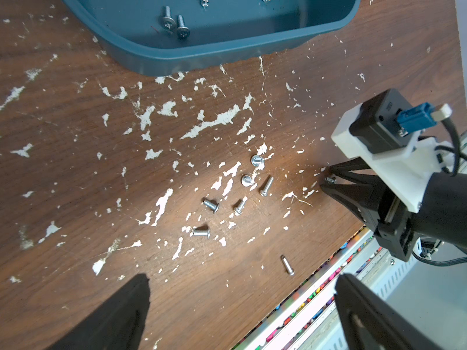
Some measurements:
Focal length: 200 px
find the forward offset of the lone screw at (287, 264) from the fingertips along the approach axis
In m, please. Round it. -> 0.10 meters
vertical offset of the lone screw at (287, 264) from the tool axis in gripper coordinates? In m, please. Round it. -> down 0.12 meters
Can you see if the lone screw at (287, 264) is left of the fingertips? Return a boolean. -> false
